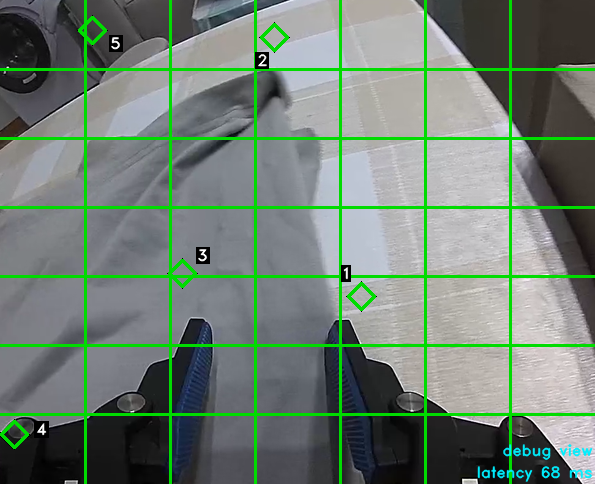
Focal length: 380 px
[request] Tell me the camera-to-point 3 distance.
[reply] 18.4 cm
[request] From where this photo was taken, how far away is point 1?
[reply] 16.2 cm
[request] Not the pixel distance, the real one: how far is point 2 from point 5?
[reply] 136.6 cm
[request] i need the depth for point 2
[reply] 30.6 cm
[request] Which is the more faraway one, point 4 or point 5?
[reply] point 5
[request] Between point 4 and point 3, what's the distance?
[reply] 13.1 cm
